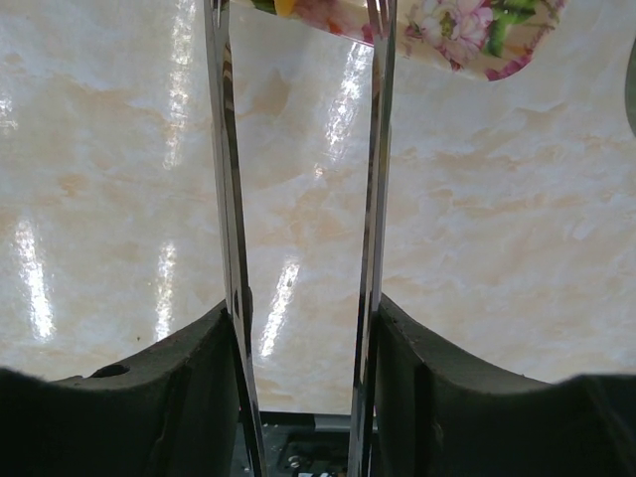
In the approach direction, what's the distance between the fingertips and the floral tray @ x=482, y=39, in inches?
4.0 inches
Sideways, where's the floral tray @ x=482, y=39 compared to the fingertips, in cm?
right: 7.8 centimeters
